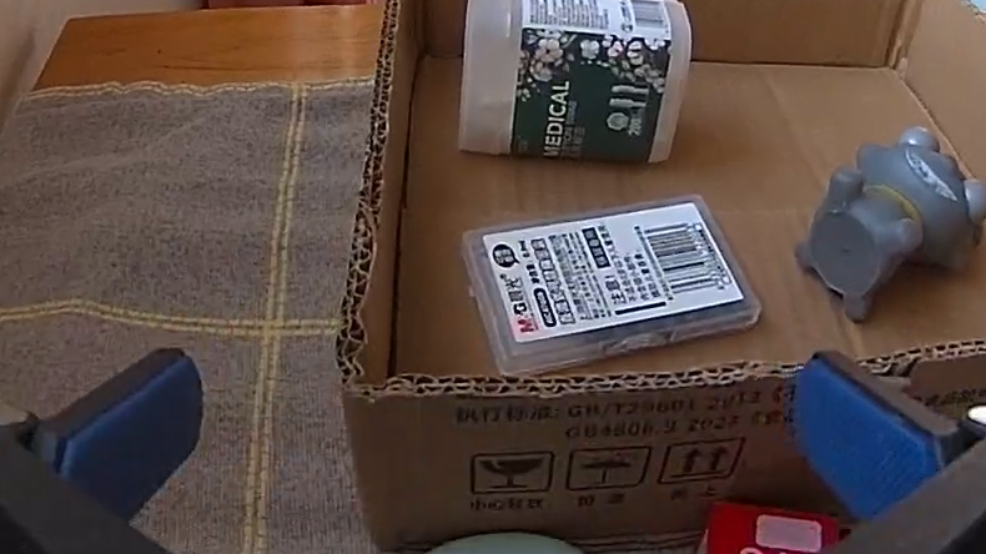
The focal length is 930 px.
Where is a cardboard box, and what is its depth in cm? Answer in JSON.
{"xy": [634, 426], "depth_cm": 20.9}
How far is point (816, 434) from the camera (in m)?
0.134
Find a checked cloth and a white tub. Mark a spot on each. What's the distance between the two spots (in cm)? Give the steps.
Checked cloth: pixel (110, 201), depth: about 34.4 cm
White tub: pixel (572, 89), depth: about 34.0 cm
Difference in the image plane: about 18.5 cm
Depth difference = 34.4 - 34.0 = 0.4 cm
Straight-line distance = sqrt(difference in the image plane^2 + depth difference^2) = sqrt(18.5^2 + 0.4^2) = 18.5 cm
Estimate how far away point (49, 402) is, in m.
0.262
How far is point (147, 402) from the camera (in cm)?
12.1
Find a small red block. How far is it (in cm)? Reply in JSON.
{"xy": [759, 550], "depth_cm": 21.8}
